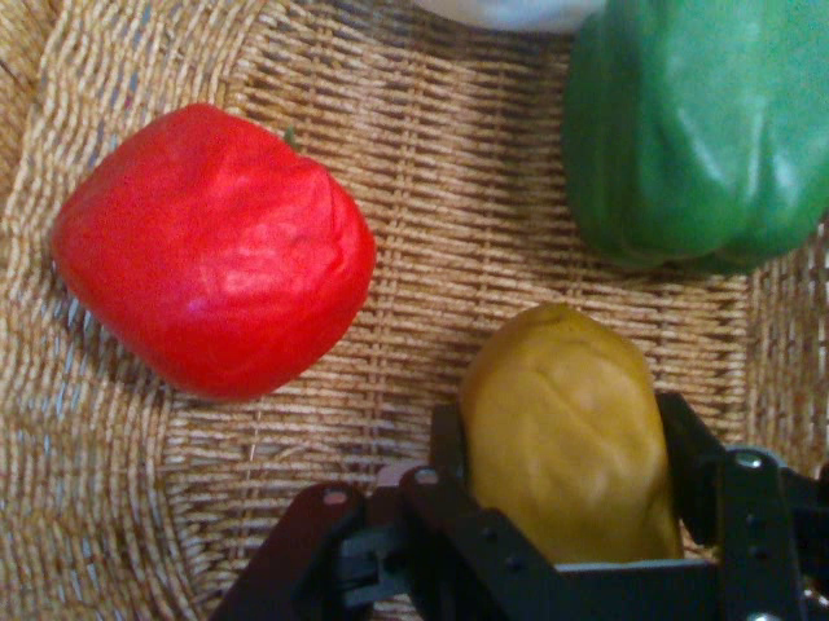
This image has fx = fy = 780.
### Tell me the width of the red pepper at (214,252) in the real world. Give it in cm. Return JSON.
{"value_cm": 7.2}

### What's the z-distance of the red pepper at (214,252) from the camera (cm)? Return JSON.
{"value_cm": 18.1}

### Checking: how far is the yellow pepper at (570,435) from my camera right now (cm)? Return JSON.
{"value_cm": 15.8}

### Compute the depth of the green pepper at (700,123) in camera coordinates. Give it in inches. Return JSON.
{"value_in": 7.8}

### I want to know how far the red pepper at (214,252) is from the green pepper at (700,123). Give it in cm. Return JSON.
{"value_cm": 12.3}

